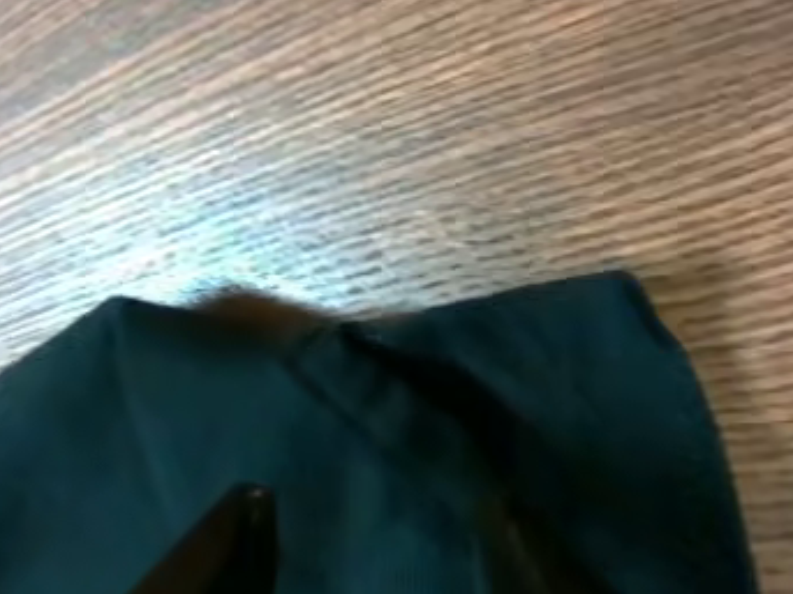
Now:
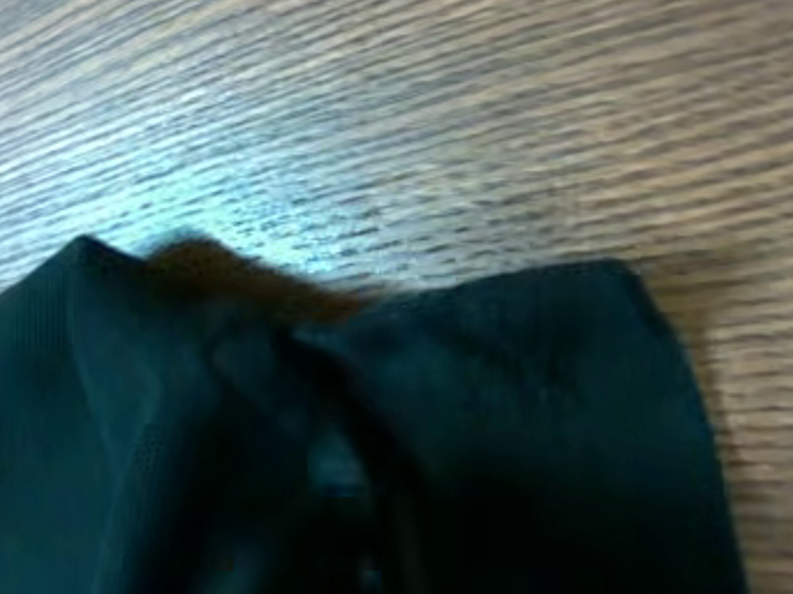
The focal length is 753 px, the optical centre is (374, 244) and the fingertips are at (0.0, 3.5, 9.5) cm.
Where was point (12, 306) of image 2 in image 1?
[56, 355]
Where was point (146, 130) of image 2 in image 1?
[167, 188]
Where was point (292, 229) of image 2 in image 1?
[304, 272]
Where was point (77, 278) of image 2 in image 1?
[122, 327]
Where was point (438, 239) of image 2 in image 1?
[433, 275]
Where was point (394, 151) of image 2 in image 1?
[391, 199]
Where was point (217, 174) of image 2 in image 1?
[234, 225]
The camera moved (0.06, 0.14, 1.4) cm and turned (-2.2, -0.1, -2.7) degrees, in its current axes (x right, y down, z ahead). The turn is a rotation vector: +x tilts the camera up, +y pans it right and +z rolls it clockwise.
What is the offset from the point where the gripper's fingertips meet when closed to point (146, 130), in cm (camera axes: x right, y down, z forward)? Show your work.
Same point in image 1: (167, 188)
Lens distortion: small
Corrected for the turn = (167, 188) rotated by (2.2, 0.1, 2.7) degrees = (171, 149)
Parallax in x = 171 - 146 = 25 px
Pixels from centre = 171 - 374 = -203 px
Depth = (focal length * move right - pixels from centre * move ahead) / parallax = (753 * 0.06 - (-203) * 1.4) / 25 = (45.18 - (-284.2)) / 25 = 329.38 / 25 = 13.2 cm
Right of the camera = (x - centre x) * depth / focal length = (146 - 374) * 13.2 / 753 = -4.0 cm
Down from the camera = (y - centre y) * depth / focal length = (130 - 244) * 13.2 / 753 = -2.0 cm
From the fingertips = (right, down, depth) - fingertips = (-4.0, -2.0, 13.2) - (0.0, 3.5, 9.5) = (-4.0, -5.5, 3.7) cm
Between the fingers? no
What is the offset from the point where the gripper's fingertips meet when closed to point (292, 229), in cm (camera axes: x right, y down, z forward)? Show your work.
Same point in image 1: (304, 272)
Lens distortion: small
Corrected for the turn = (304, 272) rotated by (2.2, 0.1, 2.7) degrees = (305, 240)
Parallax in x = 305 - 292 = 13 px
Pixels from centre = 305 - 374 = -69 px
Depth = (focal length * move right - pixels from centre * move ahead) / parallax = (753 * 0.06 - (-69) * 1.4) / 13 = (45.18 - (-96.6)) / 13 = 141.78 / 13 = 10.9 cm
Right of the camera = (x - centre x) * depth / focal length = (292 - 374) * 10.9 / 753 = -1.2 cm
Down from the camera = (y - centre y) * depth / focal length = (229 - 244) * 10.9 / 753 = -0.2 cm
From the fingertips = (right, down, depth) - fingertips = (-1.2, -0.2, 10.9) - (0.0, 3.5, 9.5) = (-1.2, -3.7, 1.4) cm
Between the fingers? no
